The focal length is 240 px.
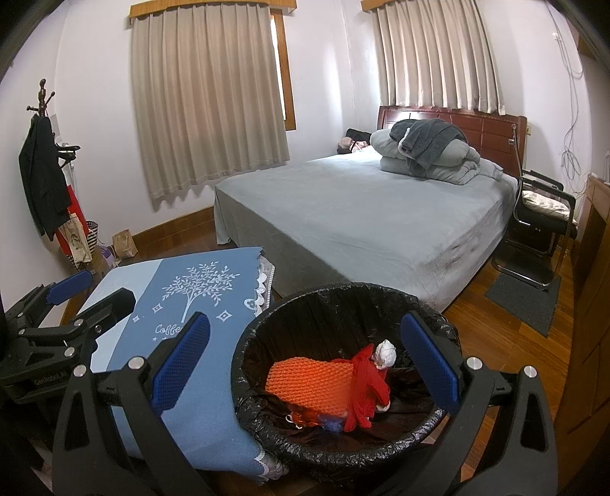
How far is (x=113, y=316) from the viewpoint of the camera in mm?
99

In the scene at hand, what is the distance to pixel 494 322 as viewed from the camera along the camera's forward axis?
0.786 m

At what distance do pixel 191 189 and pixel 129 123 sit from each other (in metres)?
0.947

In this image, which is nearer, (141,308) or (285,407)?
(285,407)

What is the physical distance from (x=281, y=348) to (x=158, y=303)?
31.0 centimetres

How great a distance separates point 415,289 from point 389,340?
0.755 ft

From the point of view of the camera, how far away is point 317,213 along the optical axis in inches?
35.70

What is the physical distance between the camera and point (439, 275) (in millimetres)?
657

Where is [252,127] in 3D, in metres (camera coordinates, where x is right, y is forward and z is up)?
(-0.540, 2.032, 1.212)

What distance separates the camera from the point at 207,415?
239 millimetres

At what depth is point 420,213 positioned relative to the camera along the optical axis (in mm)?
819

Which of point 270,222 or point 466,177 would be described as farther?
point 466,177

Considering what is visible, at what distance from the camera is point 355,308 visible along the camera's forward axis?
16.80 inches

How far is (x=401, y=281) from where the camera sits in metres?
0.547

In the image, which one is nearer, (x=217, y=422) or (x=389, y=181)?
(x=217, y=422)

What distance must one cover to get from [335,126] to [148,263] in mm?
2732

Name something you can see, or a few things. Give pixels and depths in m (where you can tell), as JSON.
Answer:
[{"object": "black bag", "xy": [343, 289], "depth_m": 0.425}, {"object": "coat rack", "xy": [42, 98]}, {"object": "small white wad", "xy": [386, 352], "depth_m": 0.361}, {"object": "orange mesh net", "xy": [309, 382]}, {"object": "table", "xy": [172, 290], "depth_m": 0.492}]

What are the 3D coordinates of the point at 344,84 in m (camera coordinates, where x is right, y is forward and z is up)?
(0.489, 2.447, 2.148)
